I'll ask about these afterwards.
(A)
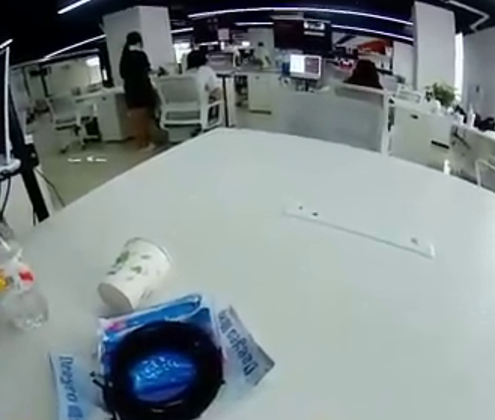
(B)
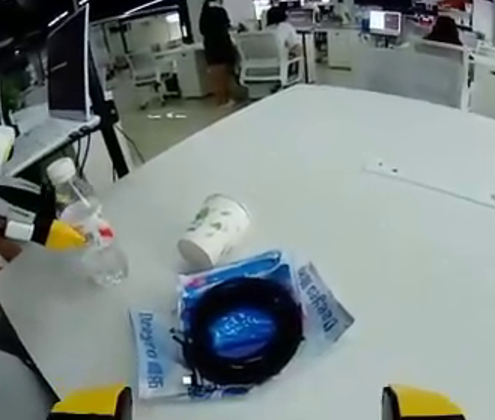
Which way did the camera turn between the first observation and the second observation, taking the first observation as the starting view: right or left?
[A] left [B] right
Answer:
[A] left
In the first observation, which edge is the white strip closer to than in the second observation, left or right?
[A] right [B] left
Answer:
[B] left
